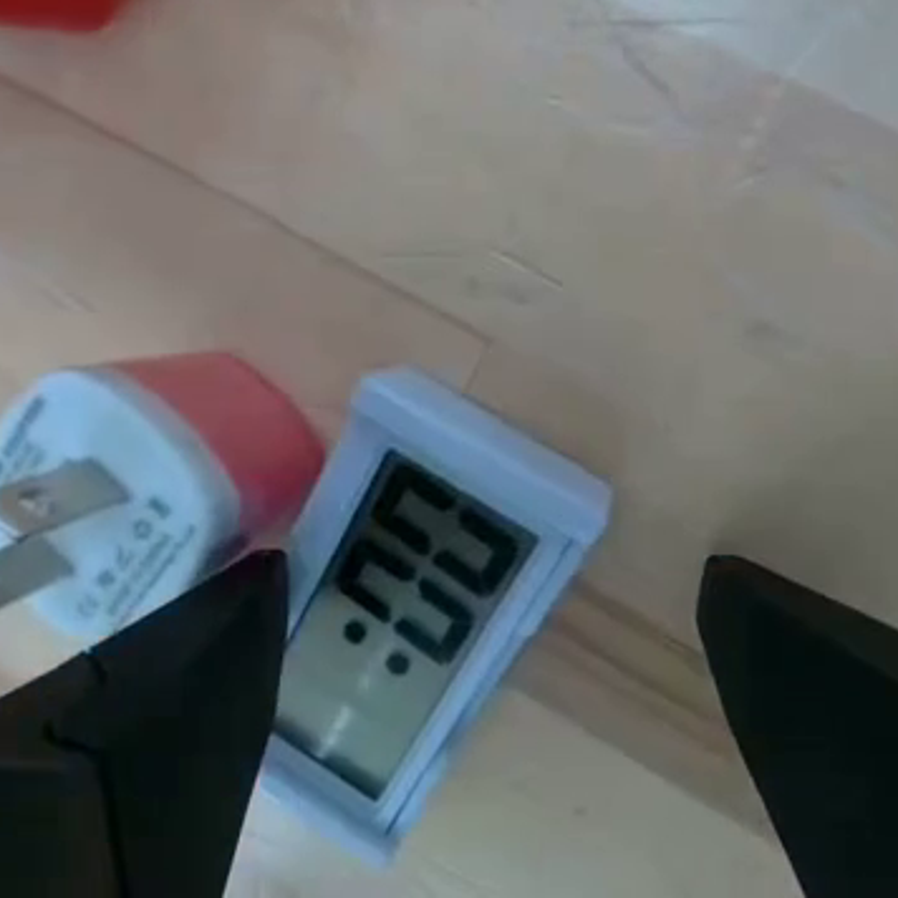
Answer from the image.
<question>From the camera's view, which way should the small digital clock near <419, 631> not be slid if it is meant to get closer to the red plug adapter near <119, 495> sideways: left or right?</question>
<answer>right</answer>
<question>From the camera's perspective, should a hand pushing the red plug adapter near <119, 495> sideways toward the gripper start on its left or right side?</question>
<answer>left</answer>
